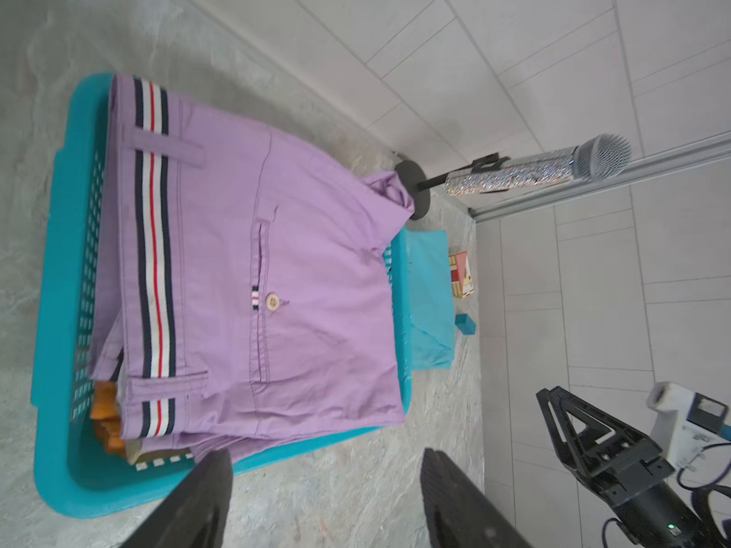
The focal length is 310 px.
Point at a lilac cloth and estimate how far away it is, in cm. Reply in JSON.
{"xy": [238, 219], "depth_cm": 25.1}
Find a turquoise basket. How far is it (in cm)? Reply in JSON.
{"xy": [89, 484], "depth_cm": 17.8}
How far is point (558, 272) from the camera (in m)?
0.718
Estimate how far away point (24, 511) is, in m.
0.226
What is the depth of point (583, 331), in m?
0.667
